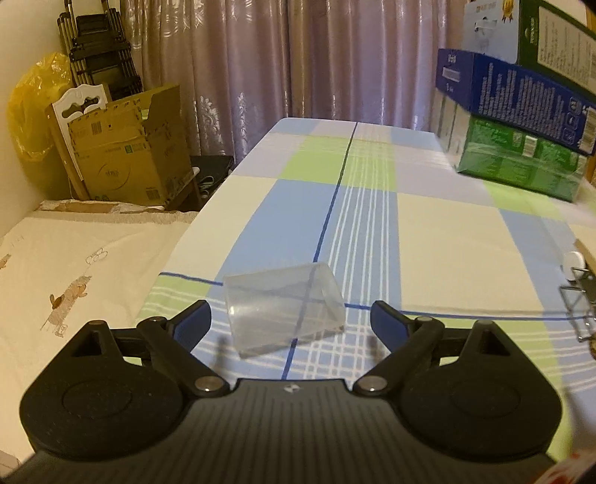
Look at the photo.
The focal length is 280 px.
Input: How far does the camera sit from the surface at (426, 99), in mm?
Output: 1109 mm
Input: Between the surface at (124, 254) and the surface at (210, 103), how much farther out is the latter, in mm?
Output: 697 mm
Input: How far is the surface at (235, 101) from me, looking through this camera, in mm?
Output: 1338 mm
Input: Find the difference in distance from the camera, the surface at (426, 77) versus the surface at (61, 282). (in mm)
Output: 470 mm
